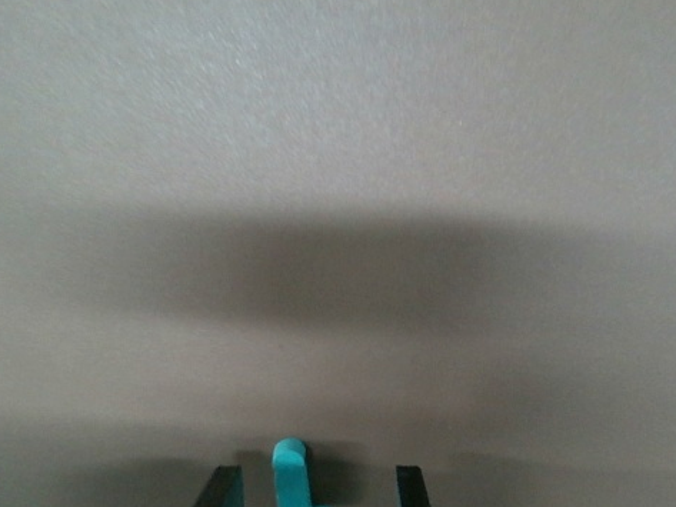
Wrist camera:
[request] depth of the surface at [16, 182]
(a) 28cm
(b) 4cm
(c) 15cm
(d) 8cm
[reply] c
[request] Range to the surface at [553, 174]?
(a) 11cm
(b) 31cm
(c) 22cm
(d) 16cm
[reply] d
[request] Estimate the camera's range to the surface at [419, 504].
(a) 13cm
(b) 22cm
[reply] a
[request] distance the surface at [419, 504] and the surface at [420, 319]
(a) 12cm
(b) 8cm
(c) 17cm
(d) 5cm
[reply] d
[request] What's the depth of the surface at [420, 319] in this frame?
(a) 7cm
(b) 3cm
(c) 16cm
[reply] c
